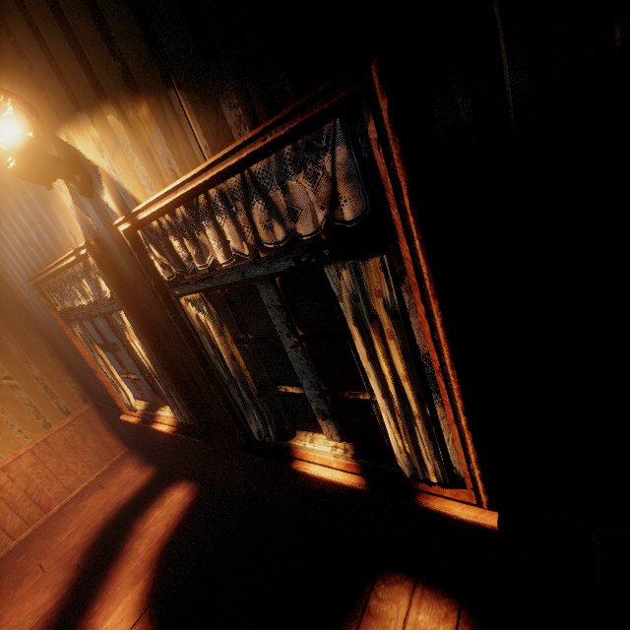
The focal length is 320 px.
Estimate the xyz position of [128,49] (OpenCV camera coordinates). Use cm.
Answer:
(-70, -100, 119)

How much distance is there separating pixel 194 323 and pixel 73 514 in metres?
3.52

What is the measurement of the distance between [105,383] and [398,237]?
11.5 ft

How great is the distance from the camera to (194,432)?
8.50ft

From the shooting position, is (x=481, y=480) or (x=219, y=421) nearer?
(x=481, y=480)

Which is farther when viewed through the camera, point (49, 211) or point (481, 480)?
point (49, 211)

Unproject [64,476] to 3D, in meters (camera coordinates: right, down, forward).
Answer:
(-3.06, 1.98, 3.85)

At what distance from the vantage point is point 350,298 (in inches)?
46.0

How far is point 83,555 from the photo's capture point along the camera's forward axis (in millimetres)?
2986

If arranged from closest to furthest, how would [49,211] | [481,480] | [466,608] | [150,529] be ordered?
[481,480] < [466,608] < [49,211] < [150,529]

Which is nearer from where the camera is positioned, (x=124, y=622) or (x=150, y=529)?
(x=124, y=622)

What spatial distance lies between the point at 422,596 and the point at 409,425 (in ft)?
4.08

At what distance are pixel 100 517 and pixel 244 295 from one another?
10795mm

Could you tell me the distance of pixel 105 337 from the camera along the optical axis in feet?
9.71

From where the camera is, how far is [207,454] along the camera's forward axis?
283cm

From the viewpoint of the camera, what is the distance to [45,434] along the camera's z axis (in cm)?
375

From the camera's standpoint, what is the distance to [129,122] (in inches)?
54.0

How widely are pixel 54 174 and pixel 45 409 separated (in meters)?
3.42

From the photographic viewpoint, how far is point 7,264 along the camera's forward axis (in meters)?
3.27

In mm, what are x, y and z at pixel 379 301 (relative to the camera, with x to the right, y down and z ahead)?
(225, -46, 1101)

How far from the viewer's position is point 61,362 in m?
3.95

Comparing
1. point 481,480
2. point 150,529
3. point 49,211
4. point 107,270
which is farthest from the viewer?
point 150,529

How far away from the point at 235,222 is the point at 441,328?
0.86m
